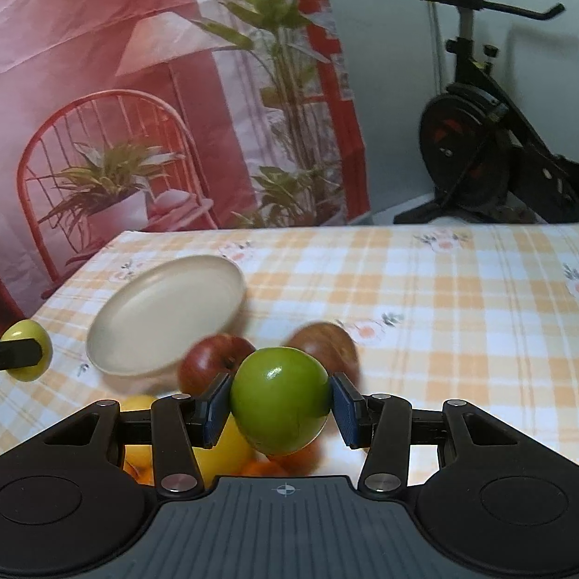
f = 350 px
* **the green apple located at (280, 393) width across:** 39 millimetres
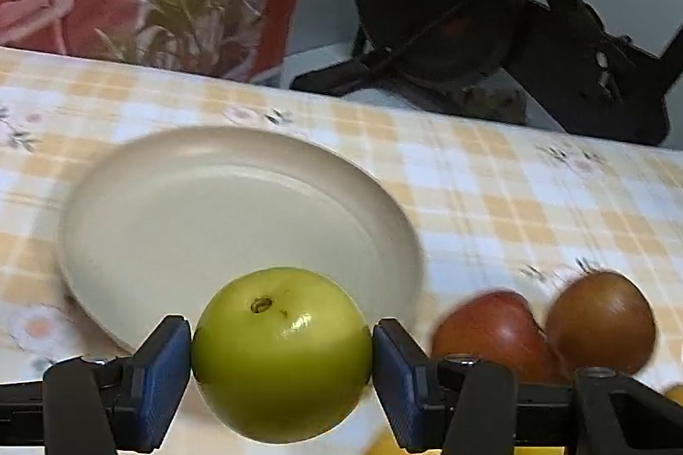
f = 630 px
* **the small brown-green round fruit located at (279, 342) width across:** 42 millimetres
